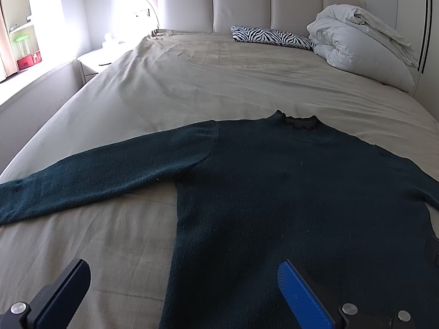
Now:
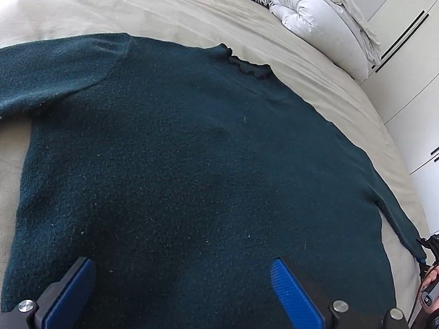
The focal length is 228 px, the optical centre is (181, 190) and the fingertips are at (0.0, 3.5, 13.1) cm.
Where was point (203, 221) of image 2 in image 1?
[279, 225]
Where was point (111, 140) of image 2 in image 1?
[222, 188]
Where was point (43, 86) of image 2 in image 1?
[174, 162]
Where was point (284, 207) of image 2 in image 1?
[333, 213]
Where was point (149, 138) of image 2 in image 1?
[243, 185]
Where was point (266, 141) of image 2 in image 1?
[318, 175]
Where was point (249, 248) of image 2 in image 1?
[308, 237]
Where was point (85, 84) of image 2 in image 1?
[200, 158]
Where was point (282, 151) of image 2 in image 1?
[330, 178]
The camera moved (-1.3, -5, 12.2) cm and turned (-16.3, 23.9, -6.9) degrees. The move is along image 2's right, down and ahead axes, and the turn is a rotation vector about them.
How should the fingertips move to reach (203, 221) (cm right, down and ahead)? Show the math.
Match in image 1: (279, 225)
Lens distortion: small
Corrected for the turn = (279, 225) rotated by (16.3, -23.9, 6.9) degrees = (177, 164)
Disparity in y = 164 − 221 = -57 px
Pixels from centre = 164 − 190 = -26 px
Depth = (focal length × move down − pixels from centre × move ahead) ÷ disparity = (228 × (-5) − (-26) × 12.2) ÷ (-57) = (-1140 − (-317.2)) ÷ (-57) = -822.8 ÷ (-57) = 14.4 cm
Right of the camera = (x − centre x) × depth ÷ focal length = (203 − 181) × 14.4 ÷ 228 = 1.4 cm
Down from the camera = (y − centre y) × depth ÷ focal length = (221 − 190) × 14.4 ÷ 228 = 2.0 cm
From the fingertips = (right, down, depth) − fingertips = (1.4, 2.0, 14.4) − (0.0, 3.5, 13.1) = (1.4, -1.5, 1.3) cm
Would closing now pinch that exact spot? no
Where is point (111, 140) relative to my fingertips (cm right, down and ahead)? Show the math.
Match in image 1: (222, 188)
Lens distortion: too large to triangulate
Estimated depth ≈ 15.0 cm
Right of the camera ≈ -4.9 cm
Down from the camera ≈ -3.4 cm
From the fingertips = (right, down, depth) − fingertips = (-4.9, -3.4, 15.0) − (0.0, 3.5, 13.1) = (-4.9, -6.9, 1.9) cm
Would closing now pinch that exact spot? no
